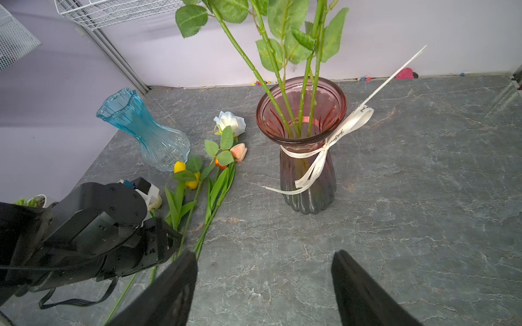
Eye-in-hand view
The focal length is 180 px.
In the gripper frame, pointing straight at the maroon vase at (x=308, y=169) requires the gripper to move down.
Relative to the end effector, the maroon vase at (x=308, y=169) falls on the right.
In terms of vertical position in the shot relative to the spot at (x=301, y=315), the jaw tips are further up.
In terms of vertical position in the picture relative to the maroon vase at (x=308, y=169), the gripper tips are further down.
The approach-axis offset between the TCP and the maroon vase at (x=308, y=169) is 14.1 cm.
